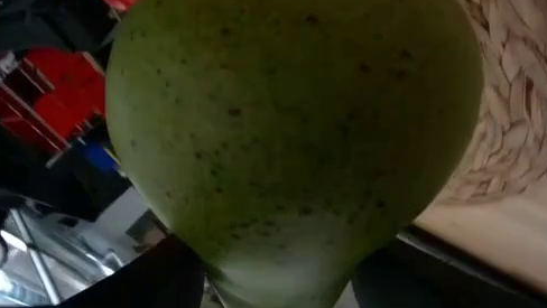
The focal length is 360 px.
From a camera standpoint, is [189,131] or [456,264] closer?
[189,131]

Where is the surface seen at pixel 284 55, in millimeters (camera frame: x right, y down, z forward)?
(2, -16, 61)

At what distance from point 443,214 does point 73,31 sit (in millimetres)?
538

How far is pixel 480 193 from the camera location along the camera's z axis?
1.185 ft

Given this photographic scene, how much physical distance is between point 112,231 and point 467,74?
5.688 meters

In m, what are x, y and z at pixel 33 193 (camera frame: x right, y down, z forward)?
(-0.214, 0.035, 0.306)

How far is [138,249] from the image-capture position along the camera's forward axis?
4995 millimetres

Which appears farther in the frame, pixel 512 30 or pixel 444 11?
pixel 512 30

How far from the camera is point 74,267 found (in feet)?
15.840

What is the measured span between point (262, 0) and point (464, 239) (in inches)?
18.88

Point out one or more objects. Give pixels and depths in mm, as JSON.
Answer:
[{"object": "woven mat", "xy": [527, 103], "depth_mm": 258}, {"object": "pear", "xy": [293, 138], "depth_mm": 64}]

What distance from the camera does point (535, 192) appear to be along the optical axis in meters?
0.327

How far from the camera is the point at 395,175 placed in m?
0.070

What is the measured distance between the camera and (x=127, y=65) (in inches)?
2.64

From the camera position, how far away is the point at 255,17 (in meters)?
0.061

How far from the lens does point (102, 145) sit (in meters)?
4.472

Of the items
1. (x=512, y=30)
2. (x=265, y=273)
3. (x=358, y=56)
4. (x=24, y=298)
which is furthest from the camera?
(x=24, y=298)

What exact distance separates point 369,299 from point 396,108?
51mm
